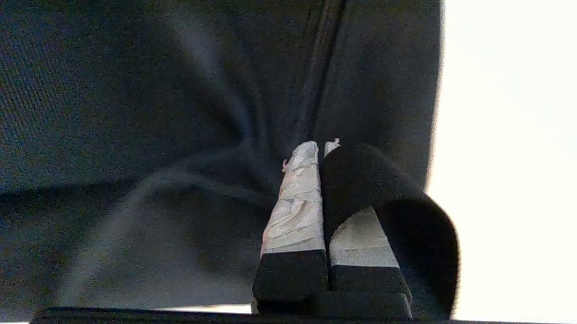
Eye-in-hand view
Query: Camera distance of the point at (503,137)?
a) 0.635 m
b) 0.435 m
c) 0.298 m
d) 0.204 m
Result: c) 0.298 m
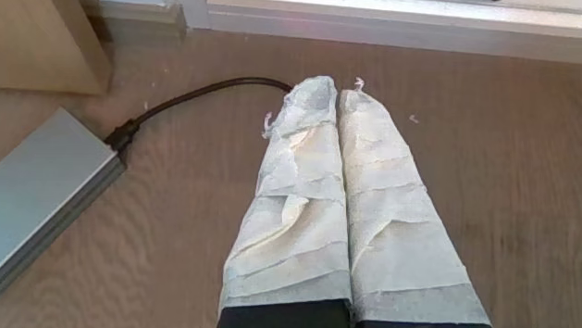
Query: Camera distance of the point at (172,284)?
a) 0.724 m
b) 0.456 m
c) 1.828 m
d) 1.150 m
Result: a) 0.724 m
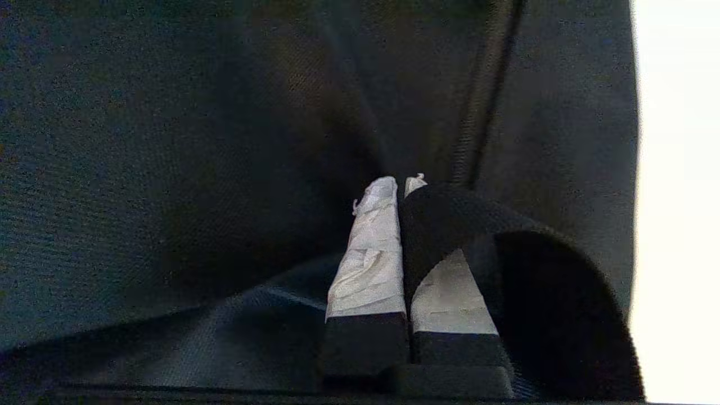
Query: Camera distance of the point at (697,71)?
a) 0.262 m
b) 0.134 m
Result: a) 0.262 m
